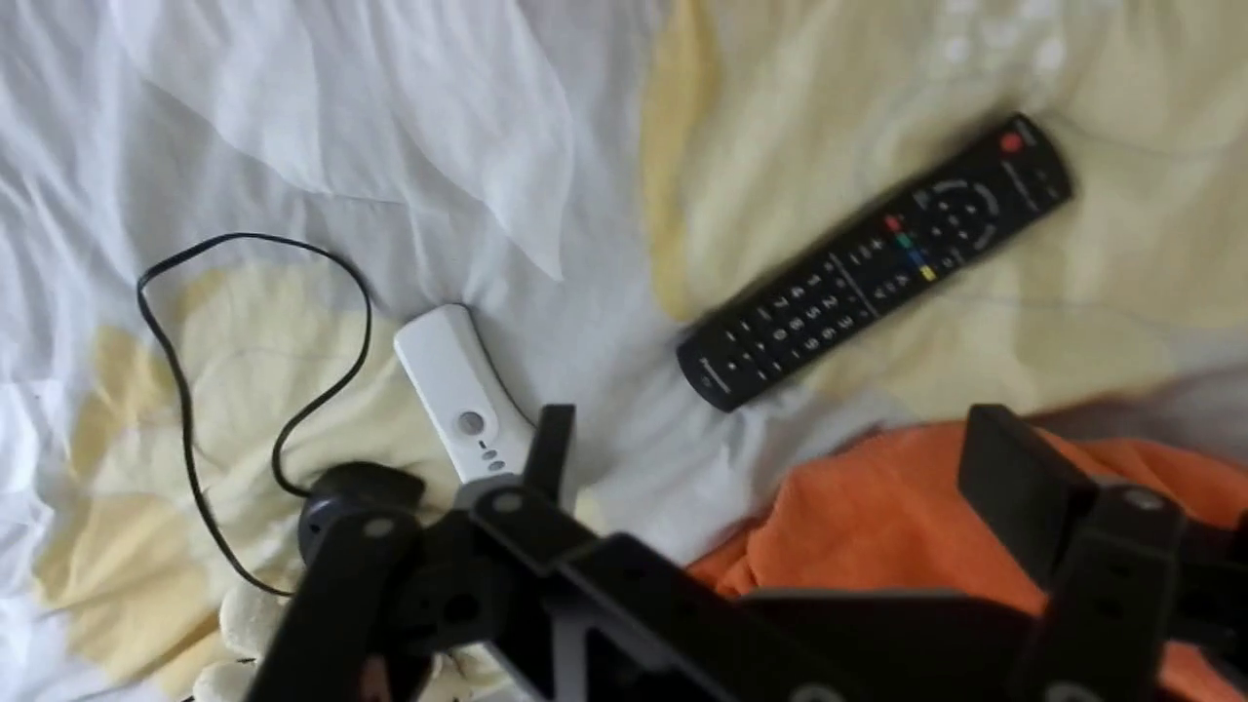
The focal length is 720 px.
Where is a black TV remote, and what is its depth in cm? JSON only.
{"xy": [877, 263], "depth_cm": 36.4}
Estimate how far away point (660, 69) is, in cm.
35.7
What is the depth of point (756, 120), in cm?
35.7
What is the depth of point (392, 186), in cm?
40.3
